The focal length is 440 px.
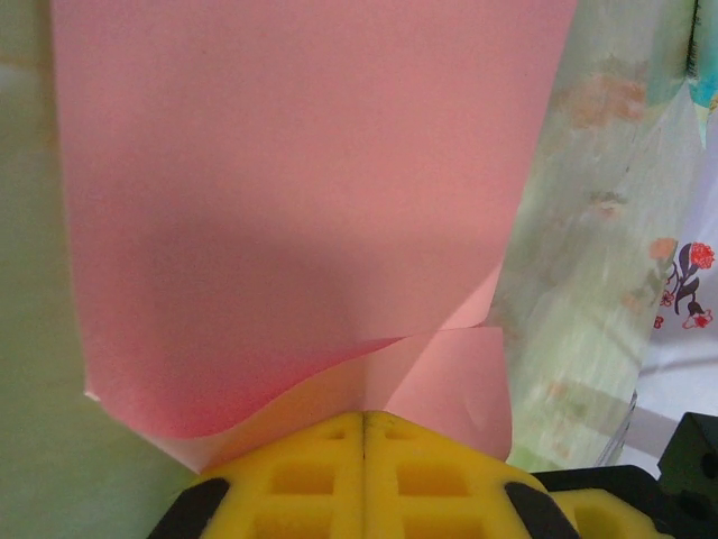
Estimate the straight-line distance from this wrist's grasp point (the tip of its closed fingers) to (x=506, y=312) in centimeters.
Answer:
7.1

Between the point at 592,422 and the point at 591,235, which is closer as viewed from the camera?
the point at 591,235

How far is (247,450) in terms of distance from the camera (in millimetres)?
72

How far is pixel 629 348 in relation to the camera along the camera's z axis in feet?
1.330

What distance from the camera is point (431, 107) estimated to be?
8.6cm

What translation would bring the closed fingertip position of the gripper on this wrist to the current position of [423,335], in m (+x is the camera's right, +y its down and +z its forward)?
(0.014, -0.014, 0.009)

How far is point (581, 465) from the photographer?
1.203 feet

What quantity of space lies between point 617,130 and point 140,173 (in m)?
0.204

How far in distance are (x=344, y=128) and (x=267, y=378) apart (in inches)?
1.68

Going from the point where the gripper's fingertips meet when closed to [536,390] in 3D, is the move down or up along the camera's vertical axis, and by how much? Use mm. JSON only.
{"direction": "down", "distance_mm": 25}

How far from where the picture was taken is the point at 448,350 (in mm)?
116

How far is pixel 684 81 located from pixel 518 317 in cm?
23.8

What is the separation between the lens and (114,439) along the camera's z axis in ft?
0.181

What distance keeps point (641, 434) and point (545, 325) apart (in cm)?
54.0

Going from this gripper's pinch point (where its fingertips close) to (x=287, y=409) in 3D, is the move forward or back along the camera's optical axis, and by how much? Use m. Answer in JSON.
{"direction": "back", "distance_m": 0.018}

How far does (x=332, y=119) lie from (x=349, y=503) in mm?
55

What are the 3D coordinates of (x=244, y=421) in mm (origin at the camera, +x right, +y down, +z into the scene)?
(-19, 25, 71)

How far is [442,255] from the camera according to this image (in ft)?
0.337

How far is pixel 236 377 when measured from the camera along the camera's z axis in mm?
67

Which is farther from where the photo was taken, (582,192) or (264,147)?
(582,192)

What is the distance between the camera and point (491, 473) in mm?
65

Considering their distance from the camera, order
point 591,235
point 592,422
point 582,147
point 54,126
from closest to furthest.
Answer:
1. point 54,126
2. point 582,147
3. point 591,235
4. point 592,422

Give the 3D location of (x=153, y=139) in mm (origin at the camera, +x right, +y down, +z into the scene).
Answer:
(-23, -15, 50)

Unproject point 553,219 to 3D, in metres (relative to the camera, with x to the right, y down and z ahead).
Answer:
(0.070, -0.018, 0.158)

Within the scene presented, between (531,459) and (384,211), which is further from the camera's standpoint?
(531,459)

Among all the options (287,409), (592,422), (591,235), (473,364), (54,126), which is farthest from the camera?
(592,422)

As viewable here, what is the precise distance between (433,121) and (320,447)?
64mm
